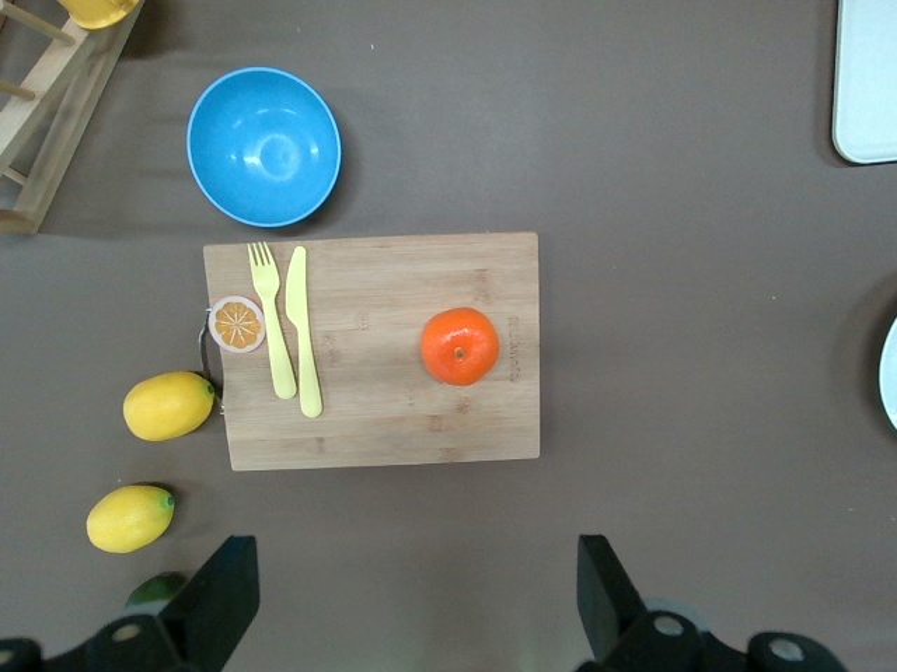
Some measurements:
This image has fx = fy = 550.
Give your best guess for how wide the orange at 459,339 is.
7.2 cm

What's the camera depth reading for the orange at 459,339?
49.6 cm

